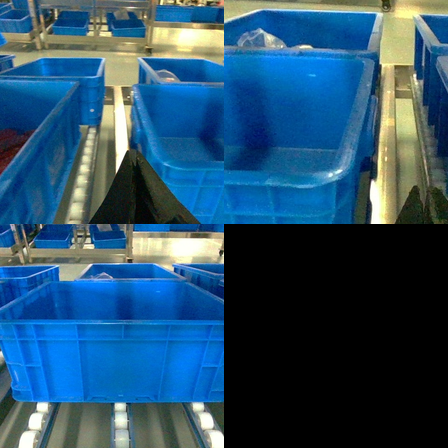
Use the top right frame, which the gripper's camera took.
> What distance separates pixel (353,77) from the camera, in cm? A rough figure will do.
54 centimeters
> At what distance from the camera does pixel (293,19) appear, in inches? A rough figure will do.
39 inches
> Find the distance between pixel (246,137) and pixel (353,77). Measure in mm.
213 millimeters
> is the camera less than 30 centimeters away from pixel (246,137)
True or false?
false
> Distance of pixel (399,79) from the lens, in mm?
981 millimeters
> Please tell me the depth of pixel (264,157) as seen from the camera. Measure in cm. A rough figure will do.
58 centimeters
